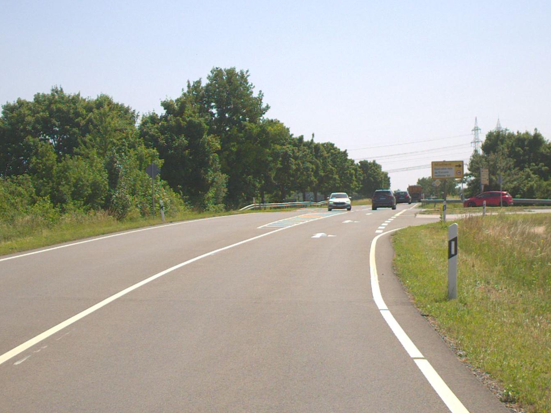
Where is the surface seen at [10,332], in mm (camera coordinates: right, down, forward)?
(-2774, 1312, 14757)

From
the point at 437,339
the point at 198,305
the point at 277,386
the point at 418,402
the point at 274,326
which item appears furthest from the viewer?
the point at 198,305

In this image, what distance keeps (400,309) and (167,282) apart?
241 inches

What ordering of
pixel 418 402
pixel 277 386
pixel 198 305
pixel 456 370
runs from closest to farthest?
pixel 418 402 → pixel 277 386 → pixel 456 370 → pixel 198 305

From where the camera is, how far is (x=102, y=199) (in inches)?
2737

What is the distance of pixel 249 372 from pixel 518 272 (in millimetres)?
15007

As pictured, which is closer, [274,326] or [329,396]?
[329,396]

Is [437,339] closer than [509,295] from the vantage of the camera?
Yes

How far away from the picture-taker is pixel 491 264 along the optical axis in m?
29.9

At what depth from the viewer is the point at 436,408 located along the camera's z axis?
9.92 m

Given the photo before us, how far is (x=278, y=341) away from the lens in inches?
558

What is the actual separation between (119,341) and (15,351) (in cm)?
125

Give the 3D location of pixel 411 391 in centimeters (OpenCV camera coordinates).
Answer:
(103, 140, 1073)

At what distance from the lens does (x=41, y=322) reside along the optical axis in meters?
16.0

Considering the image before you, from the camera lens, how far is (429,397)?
412 inches

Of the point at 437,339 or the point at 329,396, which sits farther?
the point at 437,339

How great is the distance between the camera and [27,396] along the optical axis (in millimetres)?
10278

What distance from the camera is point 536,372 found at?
12.0m

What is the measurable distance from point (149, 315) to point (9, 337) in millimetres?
2844

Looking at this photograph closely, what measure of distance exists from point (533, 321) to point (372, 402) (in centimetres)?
660

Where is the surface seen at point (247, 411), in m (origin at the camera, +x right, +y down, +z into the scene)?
(-0.19, 1.40, 9.73)

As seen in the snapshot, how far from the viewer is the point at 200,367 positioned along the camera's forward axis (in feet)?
39.6

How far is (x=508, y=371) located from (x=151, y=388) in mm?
3077
